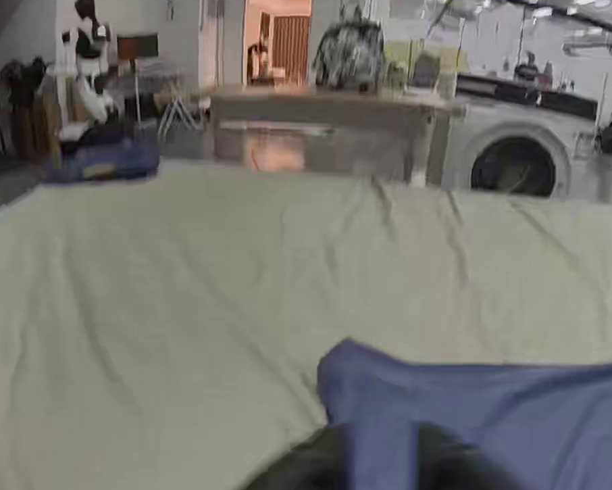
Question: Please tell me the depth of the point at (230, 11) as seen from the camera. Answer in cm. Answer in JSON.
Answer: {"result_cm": 569.2}

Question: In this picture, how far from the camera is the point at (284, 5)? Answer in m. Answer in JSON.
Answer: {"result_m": 5.683}

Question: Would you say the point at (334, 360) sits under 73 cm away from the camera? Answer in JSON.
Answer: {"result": true}

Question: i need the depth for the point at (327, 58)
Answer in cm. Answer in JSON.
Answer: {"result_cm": 129.0}

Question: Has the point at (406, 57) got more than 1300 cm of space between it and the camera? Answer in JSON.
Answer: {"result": false}

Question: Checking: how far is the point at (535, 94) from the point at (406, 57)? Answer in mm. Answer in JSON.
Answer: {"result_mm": 6256}

